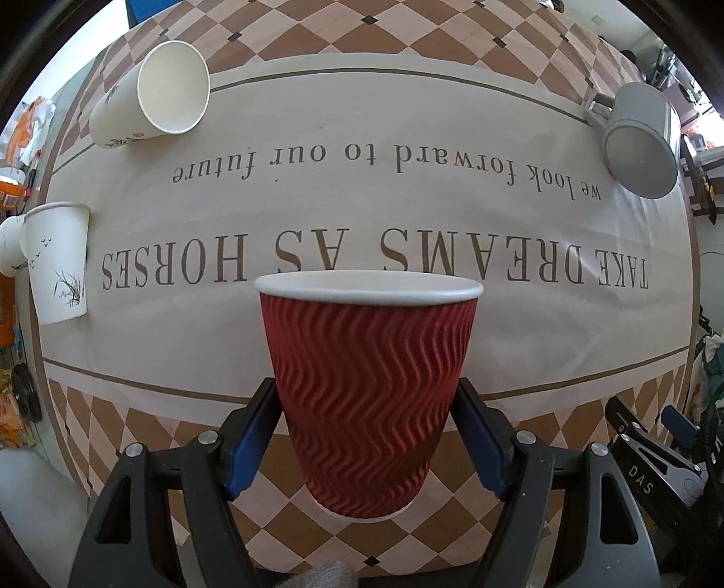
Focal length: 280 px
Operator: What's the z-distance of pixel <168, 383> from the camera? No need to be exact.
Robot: roughly 153 millimetres
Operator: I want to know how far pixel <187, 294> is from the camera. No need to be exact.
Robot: roughly 150 millimetres
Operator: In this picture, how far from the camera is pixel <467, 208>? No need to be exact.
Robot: roughly 151 millimetres
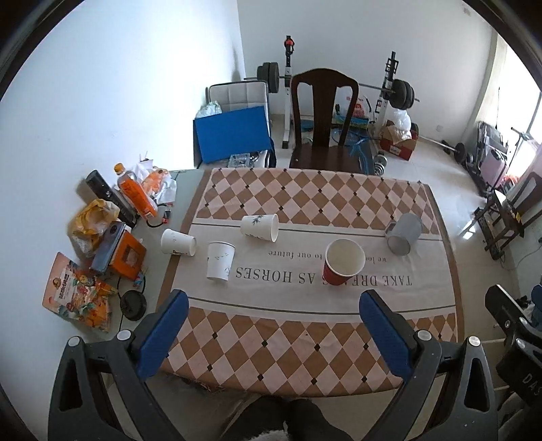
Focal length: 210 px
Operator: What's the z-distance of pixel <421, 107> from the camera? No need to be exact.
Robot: roughly 1664 millimetres
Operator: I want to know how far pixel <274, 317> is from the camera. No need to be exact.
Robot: roughly 456 millimetres
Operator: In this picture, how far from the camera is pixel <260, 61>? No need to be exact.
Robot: roughly 1667 millimetres
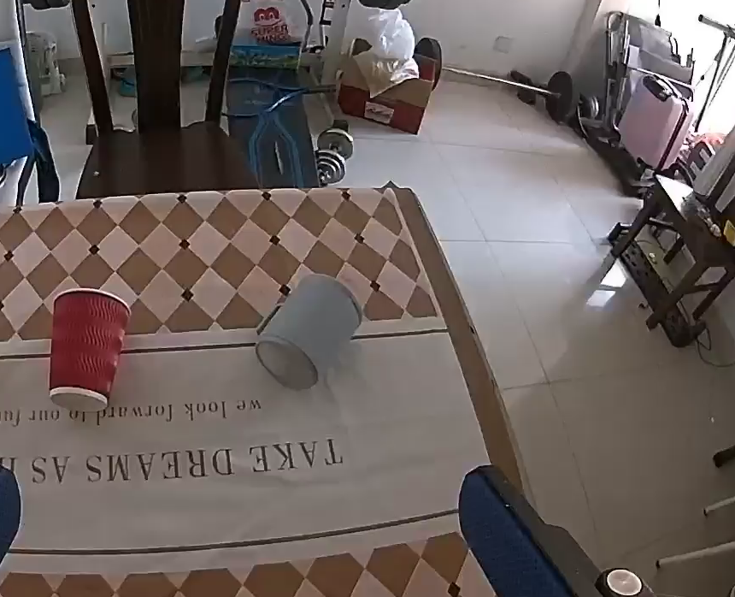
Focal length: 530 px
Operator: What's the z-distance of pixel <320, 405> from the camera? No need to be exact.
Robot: roughly 563 millimetres
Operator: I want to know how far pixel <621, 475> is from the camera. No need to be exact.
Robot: roughly 1450 millimetres
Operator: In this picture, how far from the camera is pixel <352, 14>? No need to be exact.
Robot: roughly 1994 millimetres
